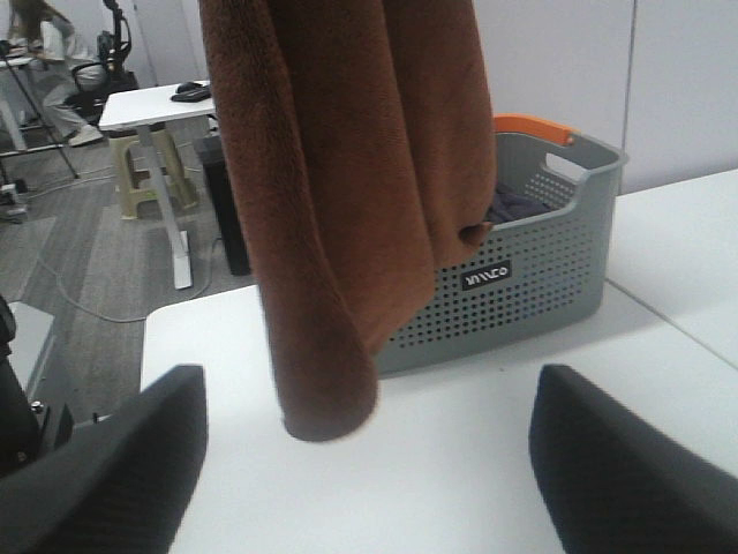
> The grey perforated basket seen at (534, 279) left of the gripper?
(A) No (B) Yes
(A)
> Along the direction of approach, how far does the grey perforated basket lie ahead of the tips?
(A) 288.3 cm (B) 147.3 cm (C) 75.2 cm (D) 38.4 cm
(D)
